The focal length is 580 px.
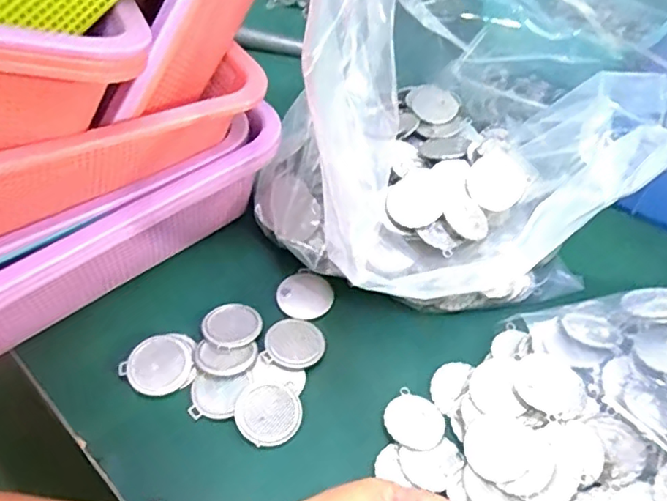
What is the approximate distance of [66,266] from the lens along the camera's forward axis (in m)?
0.331

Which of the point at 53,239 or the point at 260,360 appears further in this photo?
the point at 260,360

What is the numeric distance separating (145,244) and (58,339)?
9.2 centimetres

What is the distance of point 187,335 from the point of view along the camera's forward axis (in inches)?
15.57

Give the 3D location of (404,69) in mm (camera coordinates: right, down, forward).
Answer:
(61, -155, 496)

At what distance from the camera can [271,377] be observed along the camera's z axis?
1.225 feet

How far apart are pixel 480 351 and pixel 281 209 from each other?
169 mm

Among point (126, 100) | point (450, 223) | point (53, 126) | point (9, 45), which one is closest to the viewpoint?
point (9, 45)

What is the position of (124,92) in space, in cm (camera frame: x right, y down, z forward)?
(-11.3, -8.5, 31.4)

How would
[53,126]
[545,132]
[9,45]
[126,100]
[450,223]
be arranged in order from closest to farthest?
[9,45]
[53,126]
[126,100]
[450,223]
[545,132]

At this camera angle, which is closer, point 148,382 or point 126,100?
point 126,100

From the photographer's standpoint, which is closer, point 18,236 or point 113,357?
point 18,236

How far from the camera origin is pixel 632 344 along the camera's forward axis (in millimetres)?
355

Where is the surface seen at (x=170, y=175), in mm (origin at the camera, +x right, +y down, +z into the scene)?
(-105, -48, 371)

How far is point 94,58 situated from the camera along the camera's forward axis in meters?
0.251

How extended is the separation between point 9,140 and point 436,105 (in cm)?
32.6

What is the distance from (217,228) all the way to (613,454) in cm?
30.6

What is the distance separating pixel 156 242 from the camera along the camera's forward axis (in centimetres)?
39.2

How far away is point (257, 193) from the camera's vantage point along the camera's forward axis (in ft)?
1.474

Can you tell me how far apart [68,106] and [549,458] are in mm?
319

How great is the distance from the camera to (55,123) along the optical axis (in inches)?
11.30

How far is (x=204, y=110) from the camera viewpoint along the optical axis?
339 mm

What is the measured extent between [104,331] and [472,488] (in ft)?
0.840
